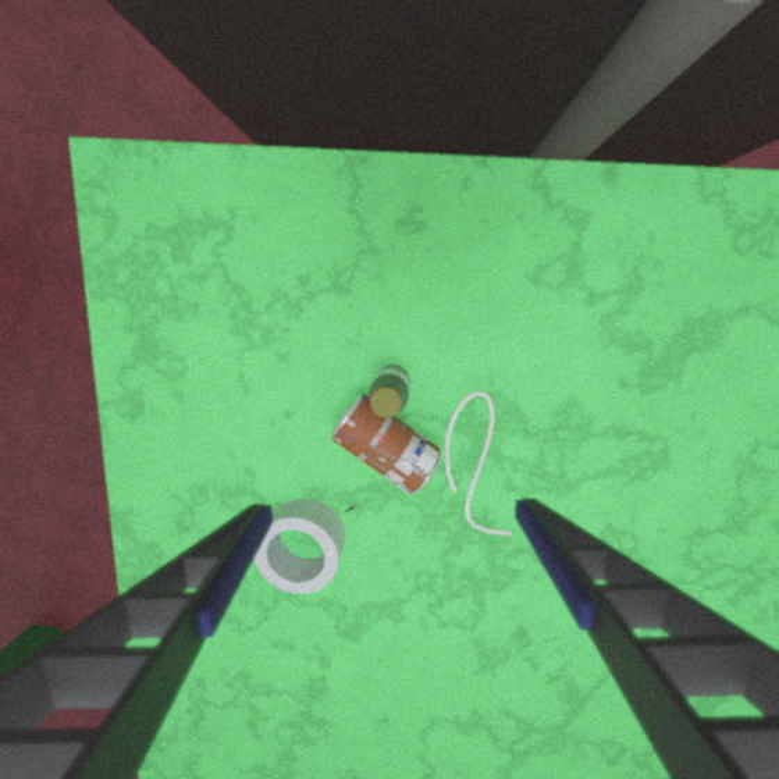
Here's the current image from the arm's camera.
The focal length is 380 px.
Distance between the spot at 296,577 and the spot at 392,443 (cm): 23.7 cm
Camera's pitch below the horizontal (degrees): 76°
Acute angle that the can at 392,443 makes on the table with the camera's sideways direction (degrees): 36°
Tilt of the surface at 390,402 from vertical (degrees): 90°
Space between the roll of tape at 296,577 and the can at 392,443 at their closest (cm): 10.0 cm
